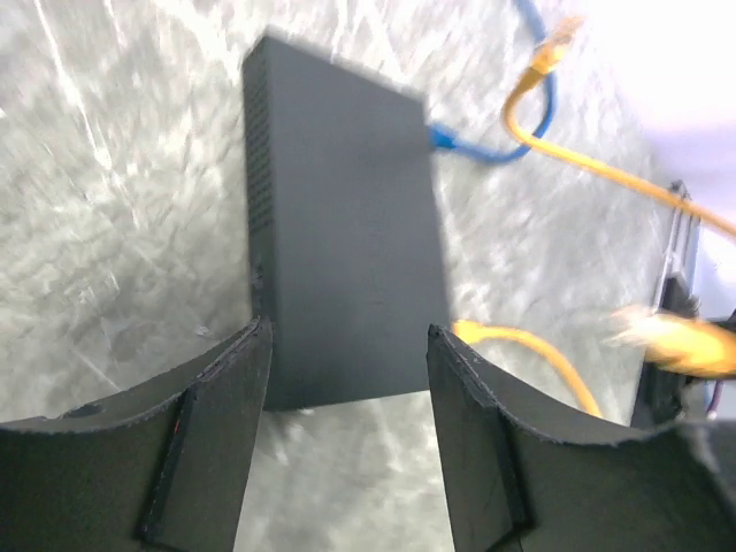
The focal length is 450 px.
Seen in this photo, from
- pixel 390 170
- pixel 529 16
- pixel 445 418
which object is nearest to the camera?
pixel 445 418

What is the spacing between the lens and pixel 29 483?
0.049 m

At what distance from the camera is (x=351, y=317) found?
0.188m

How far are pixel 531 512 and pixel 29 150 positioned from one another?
0.587ft

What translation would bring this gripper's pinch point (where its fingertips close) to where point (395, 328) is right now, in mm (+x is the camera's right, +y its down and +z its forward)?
(19, 5, 54)

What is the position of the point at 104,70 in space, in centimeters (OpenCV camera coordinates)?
(-10.0, -8.0, 17.0)

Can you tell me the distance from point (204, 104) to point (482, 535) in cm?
19.0

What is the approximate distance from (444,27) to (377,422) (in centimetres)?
28.4

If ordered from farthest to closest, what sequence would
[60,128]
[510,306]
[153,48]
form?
[510,306] > [153,48] > [60,128]

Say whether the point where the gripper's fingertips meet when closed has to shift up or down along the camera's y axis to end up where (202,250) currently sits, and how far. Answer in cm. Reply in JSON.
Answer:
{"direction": "up", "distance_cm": 2.9}

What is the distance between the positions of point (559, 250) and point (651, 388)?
0.176 metres

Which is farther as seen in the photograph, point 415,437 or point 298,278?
point 415,437

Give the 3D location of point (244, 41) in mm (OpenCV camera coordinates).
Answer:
(-59, -114, 214)

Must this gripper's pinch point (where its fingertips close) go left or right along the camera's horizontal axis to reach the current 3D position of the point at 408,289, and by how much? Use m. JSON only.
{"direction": "right", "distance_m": 0.026}

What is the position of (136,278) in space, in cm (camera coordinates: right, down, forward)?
(-8.4, 0.0, 16.3)

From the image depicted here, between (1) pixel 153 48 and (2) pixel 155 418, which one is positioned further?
(1) pixel 153 48

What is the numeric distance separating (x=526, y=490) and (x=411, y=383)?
0.145 m

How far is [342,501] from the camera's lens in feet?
0.645

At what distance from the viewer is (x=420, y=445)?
0.232 m

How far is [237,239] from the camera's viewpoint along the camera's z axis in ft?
0.627

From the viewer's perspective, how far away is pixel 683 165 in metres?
0.615

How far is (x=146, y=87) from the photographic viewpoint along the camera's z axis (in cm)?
17.9

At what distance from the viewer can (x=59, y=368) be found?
0.143m

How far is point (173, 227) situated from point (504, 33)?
35.0 centimetres

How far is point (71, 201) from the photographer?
0.506ft

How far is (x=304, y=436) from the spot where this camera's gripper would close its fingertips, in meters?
0.068

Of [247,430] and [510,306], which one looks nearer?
[247,430]
